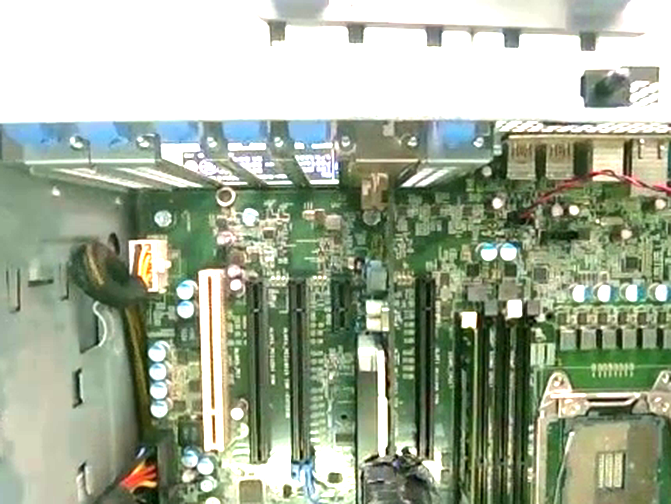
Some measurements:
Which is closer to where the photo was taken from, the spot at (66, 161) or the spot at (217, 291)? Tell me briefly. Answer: Looks like the spot at (66, 161).
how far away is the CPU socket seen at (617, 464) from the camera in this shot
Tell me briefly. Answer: Close to 11.7 inches.
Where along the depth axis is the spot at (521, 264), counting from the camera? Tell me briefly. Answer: Somewhere near 11.8 inches.
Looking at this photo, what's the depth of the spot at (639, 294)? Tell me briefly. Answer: 11.7 inches or so.
